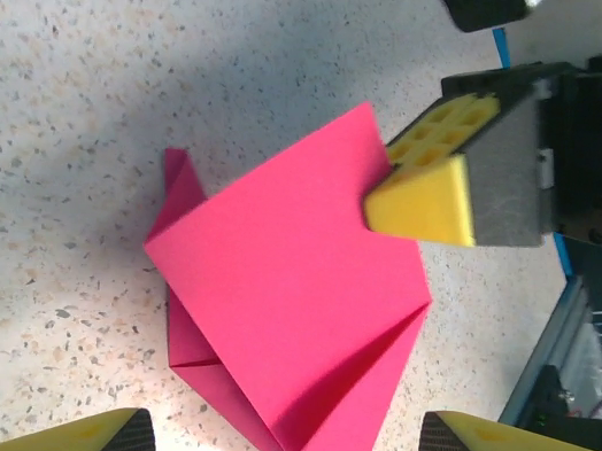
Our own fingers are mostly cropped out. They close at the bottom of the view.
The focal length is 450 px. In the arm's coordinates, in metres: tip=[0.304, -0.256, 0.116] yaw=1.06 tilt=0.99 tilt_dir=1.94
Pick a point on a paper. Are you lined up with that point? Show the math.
Paper: pixel (299, 305)
Where the gripper would land, going straight down: (91, 403)
Offset right in the picture ≈ 0.052 m
Offset up in the picture ≈ 0.037 m
Picture right, in the arm's axes = (cos(yaw), sin(yaw)) = (cos(1.06), sin(1.06)) = (0.489, 0.872)
Picture up, in the arm's axes = (-sin(yaw), cos(yaw)) = (-0.872, 0.489)
Move = offset right * picture right + offset up * picture up = 0.052 * (0.489, 0.872) + 0.037 * (-0.872, 0.489) = (-0.007, 0.063) m
Target = tip + move = (0.304, -0.256) + (-0.007, 0.063) = (0.297, -0.193) m
Distance to move = sqrt((-0.007)^2 + 0.063^2) = 0.063 m
Lined up (within 0.02 m)? 0.063 >= 0.02, so no
